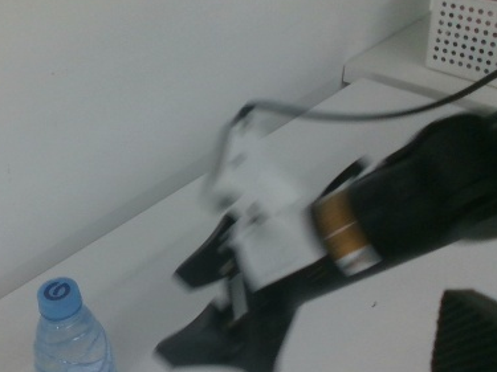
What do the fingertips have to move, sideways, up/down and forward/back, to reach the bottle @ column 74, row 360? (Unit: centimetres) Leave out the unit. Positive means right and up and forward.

-8.0, -21.4, 28.5

